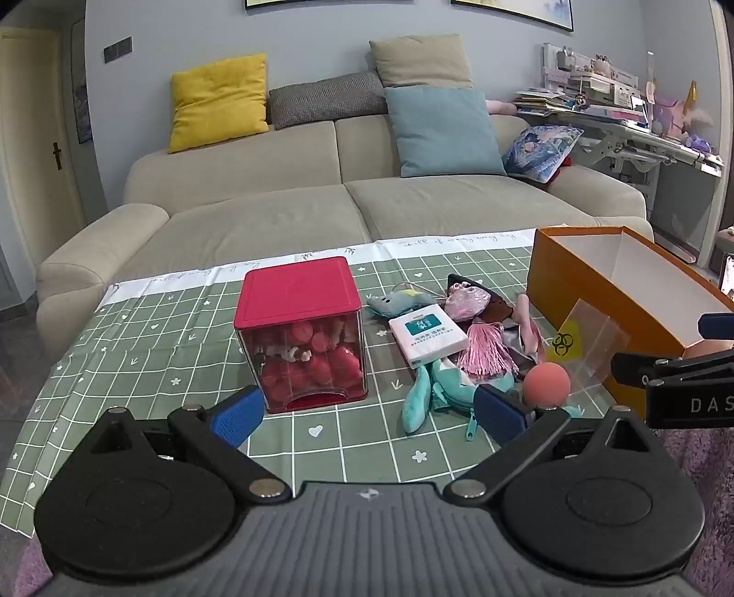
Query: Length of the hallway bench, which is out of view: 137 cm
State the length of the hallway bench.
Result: The hallway bench is 137 cm long.
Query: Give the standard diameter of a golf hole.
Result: 4.25 inches (108 mm)
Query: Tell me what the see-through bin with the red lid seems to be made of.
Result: Clear plastic
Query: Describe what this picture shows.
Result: A black gripper faces a table with a green checked cloth holding a red-lidded clear bin, a pile of small items and an orange-brown box, with a beige sofa and cushions behind.
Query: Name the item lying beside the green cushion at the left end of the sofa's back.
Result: That cushion is yellow; a dark grey cushion is beside it.
Query: From the camera, how far is the white tissue pack seen at (429, 338)? Answer in a sentence.
Result: The white tissue pack seen at (429, 338) has a depth from the camera of 37.1 centimetres.
